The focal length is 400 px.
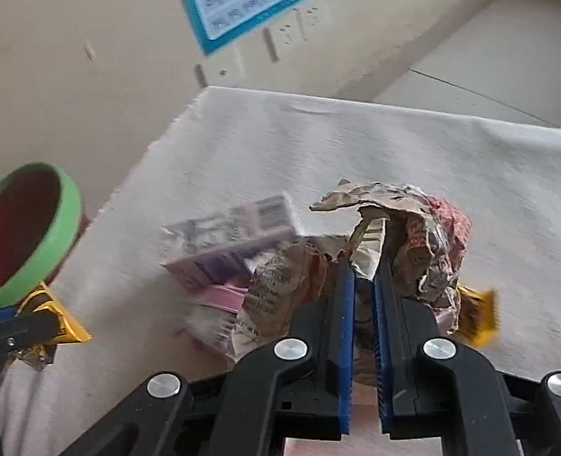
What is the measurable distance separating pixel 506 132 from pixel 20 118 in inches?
27.23

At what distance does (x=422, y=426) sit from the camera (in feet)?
0.21

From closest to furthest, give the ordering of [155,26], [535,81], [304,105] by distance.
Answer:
[304,105] < [155,26] < [535,81]

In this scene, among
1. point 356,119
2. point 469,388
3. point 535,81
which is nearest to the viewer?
point 469,388

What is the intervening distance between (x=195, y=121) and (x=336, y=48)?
0.60m

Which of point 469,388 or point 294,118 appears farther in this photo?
point 294,118

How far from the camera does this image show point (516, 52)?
1.11m

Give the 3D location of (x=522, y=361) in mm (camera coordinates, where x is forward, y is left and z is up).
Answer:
(232, -161, -100)

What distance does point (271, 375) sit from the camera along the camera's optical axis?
0.242 feet

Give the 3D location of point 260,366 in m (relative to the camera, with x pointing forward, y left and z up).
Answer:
(0.076, 0.005, -0.027)

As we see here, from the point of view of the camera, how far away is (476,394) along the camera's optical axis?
0.06 m

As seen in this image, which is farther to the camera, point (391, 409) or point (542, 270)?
point (542, 270)

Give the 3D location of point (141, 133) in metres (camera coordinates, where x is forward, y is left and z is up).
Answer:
(0.719, 0.270, 0.169)

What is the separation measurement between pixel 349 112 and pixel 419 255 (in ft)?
1.11

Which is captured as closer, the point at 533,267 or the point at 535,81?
the point at 533,267

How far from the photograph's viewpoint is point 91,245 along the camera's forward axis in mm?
405

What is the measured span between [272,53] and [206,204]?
55.3 cm

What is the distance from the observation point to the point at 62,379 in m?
0.32

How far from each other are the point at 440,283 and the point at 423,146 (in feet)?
0.94

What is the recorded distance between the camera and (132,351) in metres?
0.32

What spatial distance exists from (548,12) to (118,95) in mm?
1658

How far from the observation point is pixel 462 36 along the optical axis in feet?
4.03

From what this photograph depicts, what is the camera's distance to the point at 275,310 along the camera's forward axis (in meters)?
0.13
